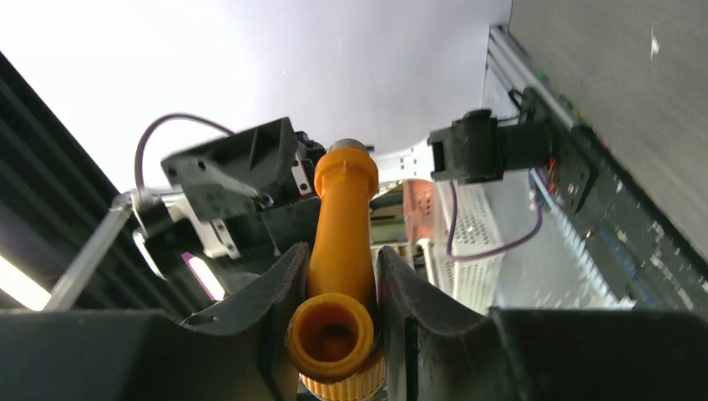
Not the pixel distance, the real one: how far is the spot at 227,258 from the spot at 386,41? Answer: 53.8 cm.
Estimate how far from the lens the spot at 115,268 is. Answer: 248.9 cm.
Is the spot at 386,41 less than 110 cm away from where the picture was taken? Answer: Yes.
